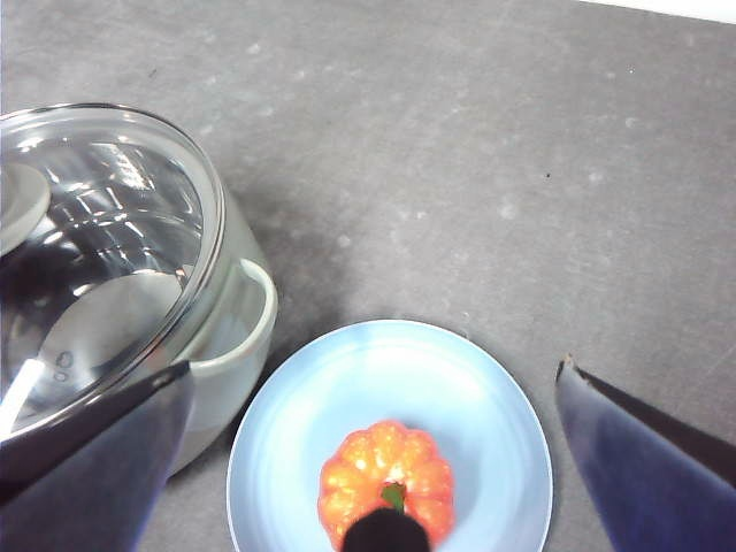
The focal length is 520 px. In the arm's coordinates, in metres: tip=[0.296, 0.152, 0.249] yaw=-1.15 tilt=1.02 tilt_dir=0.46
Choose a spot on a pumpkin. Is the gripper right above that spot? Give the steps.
Pumpkin: pixel (384, 483)
Going straight down, the gripper lands at: (387, 520)
Error right in the picture ≈ -0.001 m
Error up in the picture ≈ 0.019 m
Picture right, in the arm's axes = (cos(yaw), sin(yaw)) = (cos(-1.15), sin(-1.15)) = (0.408, -0.913)
Picture up, in the arm's axes = (-sin(yaw), cos(yaw)) = (0.913, 0.408)
Move = error right · picture right + error up · picture up = -0.001 · (0.408, -0.913) + 0.019 · (0.913, 0.408) = (0.017, 0.009) m
Target = tip + move = (0.296, 0.152) + (0.017, 0.009) = (0.313, 0.161) m
Distance to move = √(0.017² + 0.009²) = 0.019 m
Lined up (within 0.02 m)? 0.019 < 0.02, so yes
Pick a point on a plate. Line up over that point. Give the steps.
Plate: pixel (461, 392)
Going straight down, the gripper lands at: (387, 520)
Error right in the picture ≈ 0.051 m
Error up in the picture ≈ 0.091 m
Picture right, in the arm's axes = (cos(yaw), sin(yaw)) = (cos(-1.15), sin(-1.15)) = (0.408, -0.913)
Picture up, in the arm's axes = (-sin(yaw), cos(yaw)) = (0.913, 0.408)
Move = error right · picture right + error up · picture up = 0.051 · (0.408, -0.913) + 0.091 · (0.913, 0.408) = (0.104, -0.009) m
Target = tip + move = (0.296, 0.152) + (0.104, -0.009) = (0.400, 0.143) m
Distance to move = √(0.104² + (-0.009)²) = 0.104 m
Lined up before the move (within 0.02 m)? 0.104 ≥ 0.02, so no
